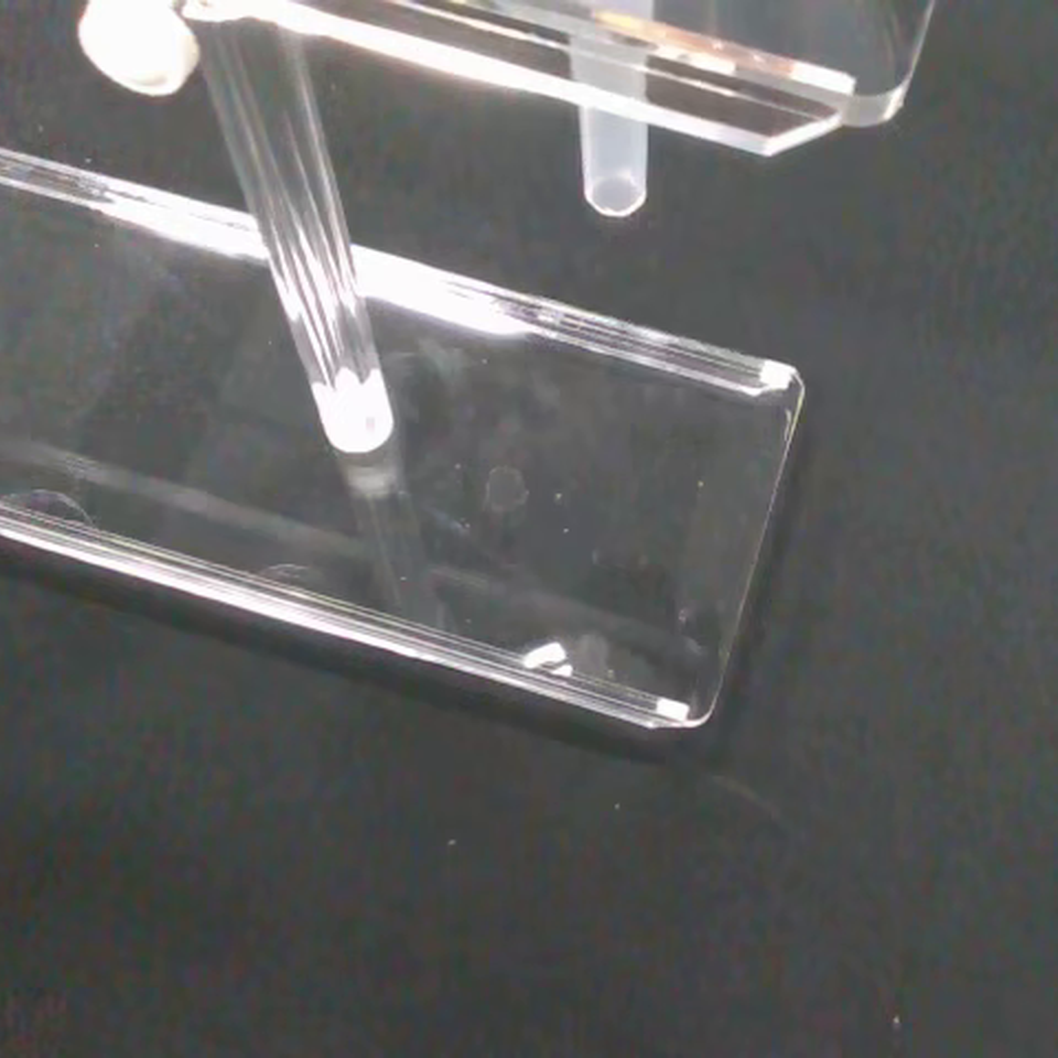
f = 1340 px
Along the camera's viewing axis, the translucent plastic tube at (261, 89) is 0.211 meters out.
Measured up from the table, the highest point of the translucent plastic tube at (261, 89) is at 0.138 meters.
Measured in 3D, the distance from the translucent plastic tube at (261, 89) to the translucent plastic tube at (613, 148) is 0.057 meters.
